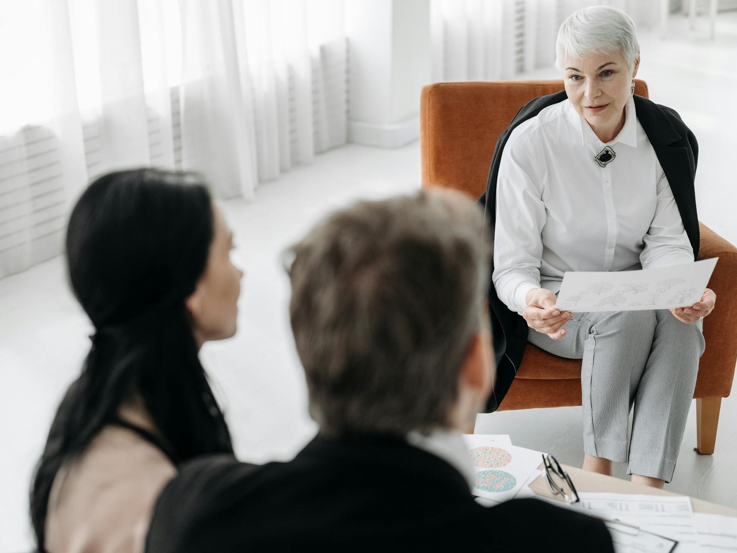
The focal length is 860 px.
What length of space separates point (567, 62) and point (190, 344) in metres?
1.19

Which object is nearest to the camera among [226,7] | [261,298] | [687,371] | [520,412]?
[687,371]

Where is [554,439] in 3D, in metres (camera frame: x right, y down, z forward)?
(0.49, 0.43, 2.26)

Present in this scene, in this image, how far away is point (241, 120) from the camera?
156 inches

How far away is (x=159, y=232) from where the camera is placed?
1.01 meters

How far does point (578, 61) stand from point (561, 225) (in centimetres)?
36

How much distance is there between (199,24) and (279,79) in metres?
0.66

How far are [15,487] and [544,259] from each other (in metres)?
1.40

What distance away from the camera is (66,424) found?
100cm

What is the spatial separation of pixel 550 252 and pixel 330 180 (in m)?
2.46

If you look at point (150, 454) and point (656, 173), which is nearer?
point (150, 454)

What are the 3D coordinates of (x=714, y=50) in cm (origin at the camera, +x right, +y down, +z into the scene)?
(273, -178, 669)

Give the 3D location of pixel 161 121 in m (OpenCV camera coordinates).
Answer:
(-0.89, -0.67, 3.71)

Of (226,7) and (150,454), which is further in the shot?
(226,7)

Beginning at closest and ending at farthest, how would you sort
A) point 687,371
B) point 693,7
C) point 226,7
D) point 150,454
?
point 150,454
point 687,371
point 226,7
point 693,7

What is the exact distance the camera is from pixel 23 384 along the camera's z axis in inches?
102

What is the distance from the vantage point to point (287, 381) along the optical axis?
259 cm

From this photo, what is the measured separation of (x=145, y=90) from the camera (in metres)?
3.69

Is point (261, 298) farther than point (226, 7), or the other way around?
point (226, 7)

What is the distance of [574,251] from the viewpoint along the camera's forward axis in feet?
6.45

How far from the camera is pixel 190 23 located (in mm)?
3716

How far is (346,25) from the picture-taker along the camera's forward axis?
189 inches

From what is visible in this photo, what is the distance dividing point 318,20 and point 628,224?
120 inches
